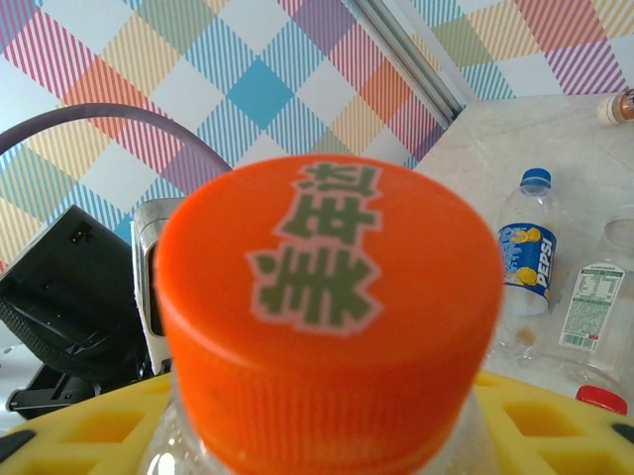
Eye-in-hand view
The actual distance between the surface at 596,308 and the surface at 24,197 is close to 0.735 m.
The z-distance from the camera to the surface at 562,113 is 0.538 m.
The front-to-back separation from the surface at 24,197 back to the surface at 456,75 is 0.112 m.
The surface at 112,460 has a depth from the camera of 0.055 m.
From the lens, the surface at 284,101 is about 0.689 m away.
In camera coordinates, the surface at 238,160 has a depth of 0.689 m.
